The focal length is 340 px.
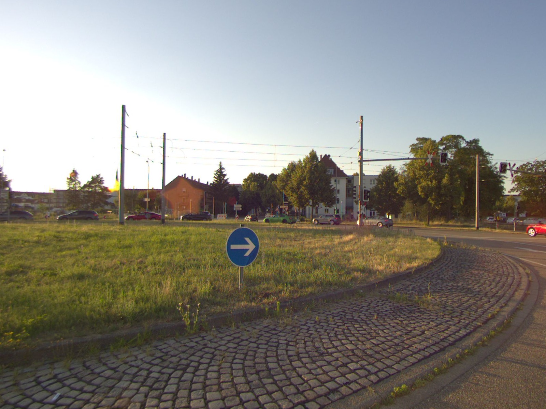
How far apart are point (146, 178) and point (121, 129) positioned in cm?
3892

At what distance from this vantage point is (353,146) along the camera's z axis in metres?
28.6

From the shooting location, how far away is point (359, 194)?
1025 inches

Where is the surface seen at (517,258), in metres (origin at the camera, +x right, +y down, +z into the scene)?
(8.10, 1.70, 10.92)

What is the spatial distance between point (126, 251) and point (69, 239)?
404 centimetres

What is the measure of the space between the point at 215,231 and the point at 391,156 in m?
17.5

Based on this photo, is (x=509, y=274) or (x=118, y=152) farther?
(x=118, y=152)

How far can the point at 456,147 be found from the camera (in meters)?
48.7

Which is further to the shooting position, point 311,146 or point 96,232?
point 311,146

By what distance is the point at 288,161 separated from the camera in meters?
70.0

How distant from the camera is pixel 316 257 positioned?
8.27 metres

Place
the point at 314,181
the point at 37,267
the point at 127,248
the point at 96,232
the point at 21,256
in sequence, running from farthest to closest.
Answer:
the point at 314,181 → the point at 96,232 → the point at 127,248 → the point at 21,256 → the point at 37,267

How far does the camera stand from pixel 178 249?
8779mm

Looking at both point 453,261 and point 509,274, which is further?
point 453,261

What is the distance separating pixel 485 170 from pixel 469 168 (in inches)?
513

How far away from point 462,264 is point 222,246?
6825 mm

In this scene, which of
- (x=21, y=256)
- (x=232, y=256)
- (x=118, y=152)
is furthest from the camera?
(x=118, y=152)

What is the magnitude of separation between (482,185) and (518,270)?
54.8 meters

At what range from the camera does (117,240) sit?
10.4 metres

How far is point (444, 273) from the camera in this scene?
24.2 feet

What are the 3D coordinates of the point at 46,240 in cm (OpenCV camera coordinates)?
(-679, 104, 1024)

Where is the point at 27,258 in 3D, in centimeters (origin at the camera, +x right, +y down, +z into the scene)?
(-533, 113, 743)

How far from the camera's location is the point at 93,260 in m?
7.09
